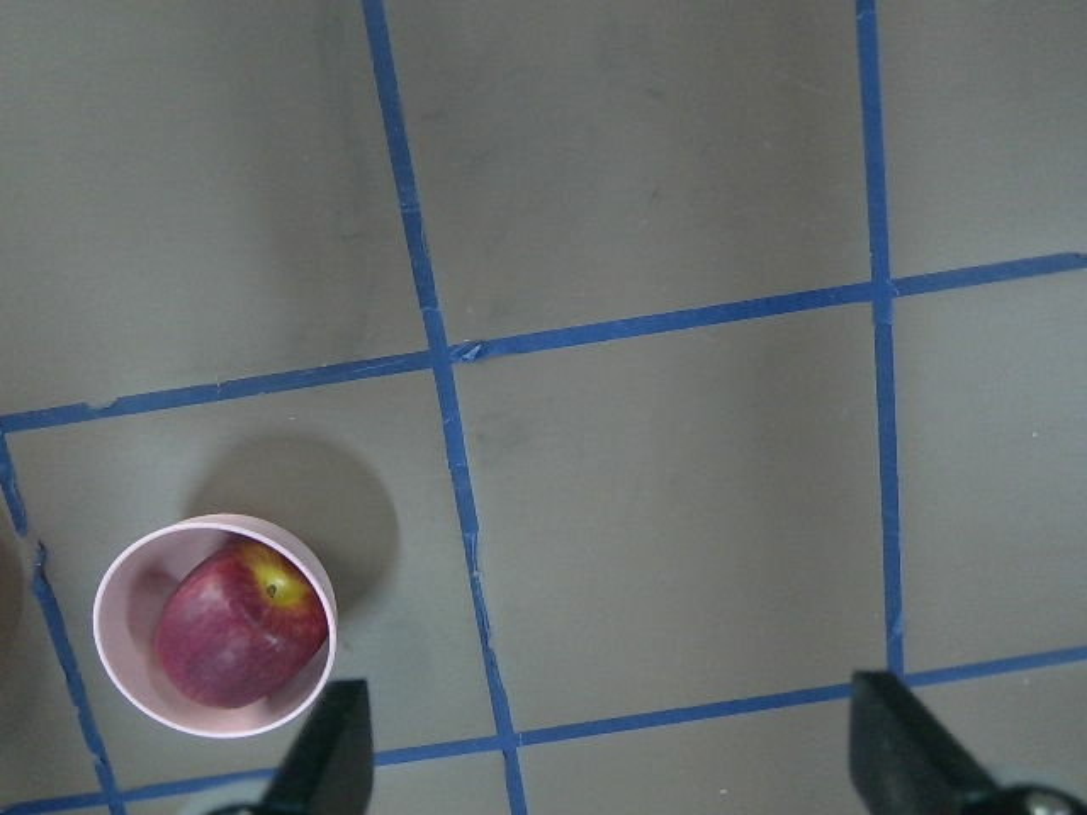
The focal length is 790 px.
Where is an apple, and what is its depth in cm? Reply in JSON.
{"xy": [243, 623], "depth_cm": 37.2}
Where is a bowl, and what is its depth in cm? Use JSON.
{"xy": [148, 569], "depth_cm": 40.5}
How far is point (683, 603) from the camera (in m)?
0.45
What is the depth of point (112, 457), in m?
0.42
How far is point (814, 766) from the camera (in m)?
0.48
